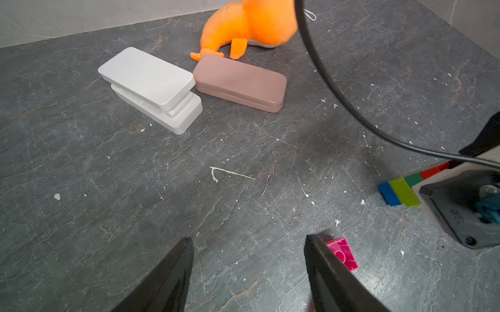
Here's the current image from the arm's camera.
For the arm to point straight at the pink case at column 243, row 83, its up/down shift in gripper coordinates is 4.7 centimeters up.
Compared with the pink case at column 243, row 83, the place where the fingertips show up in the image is lower.
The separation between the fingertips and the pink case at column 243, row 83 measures 25.2 centimeters.
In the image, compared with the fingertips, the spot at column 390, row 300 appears lower.
